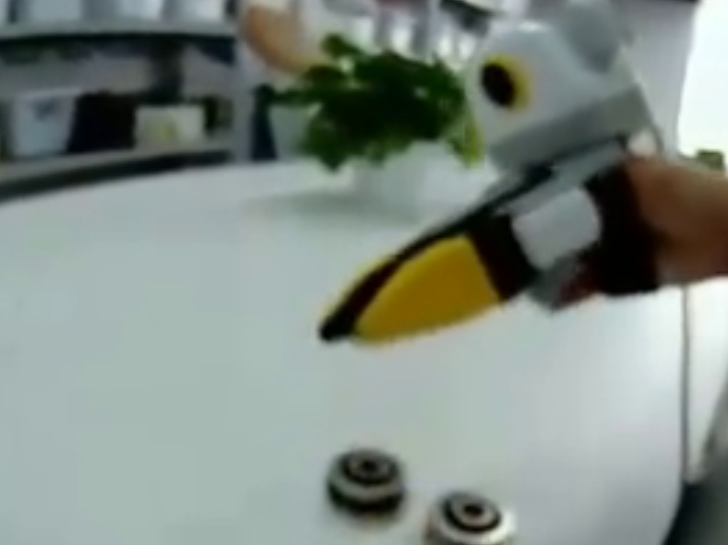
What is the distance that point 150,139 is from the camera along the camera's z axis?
244.7 centimetres

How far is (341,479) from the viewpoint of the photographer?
0.28 metres

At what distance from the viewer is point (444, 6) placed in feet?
12.65

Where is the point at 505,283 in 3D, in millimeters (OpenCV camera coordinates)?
(51, 3, 210)

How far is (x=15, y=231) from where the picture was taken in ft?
2.64

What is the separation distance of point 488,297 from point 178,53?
302.7cm

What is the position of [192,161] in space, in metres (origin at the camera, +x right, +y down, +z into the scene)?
(-0.887, -0.609, 2.990)

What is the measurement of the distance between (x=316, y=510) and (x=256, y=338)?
0.21 m

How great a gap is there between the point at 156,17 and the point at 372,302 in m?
2.40

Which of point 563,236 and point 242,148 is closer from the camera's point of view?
point 563,236

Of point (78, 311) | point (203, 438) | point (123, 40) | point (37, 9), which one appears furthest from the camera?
point (123, 40)

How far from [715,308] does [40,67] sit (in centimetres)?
270.2

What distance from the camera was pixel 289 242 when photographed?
0.77m

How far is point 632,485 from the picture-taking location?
1.050 ft

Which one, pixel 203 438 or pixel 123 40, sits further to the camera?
pixel 123 40

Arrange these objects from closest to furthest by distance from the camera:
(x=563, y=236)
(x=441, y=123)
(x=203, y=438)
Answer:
(x=563, y=236) → (x=203, y=438) → (x=441, y=123)

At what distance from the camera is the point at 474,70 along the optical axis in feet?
0.87

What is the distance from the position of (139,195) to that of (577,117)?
0.97 metres

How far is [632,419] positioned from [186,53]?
297.9 cm

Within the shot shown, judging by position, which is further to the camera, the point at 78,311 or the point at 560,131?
the point at 78,311

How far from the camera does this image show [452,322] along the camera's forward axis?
0.21 meters

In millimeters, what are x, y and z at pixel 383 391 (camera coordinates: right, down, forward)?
(14, 84, 409)

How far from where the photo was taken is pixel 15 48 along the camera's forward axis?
6.945 feet
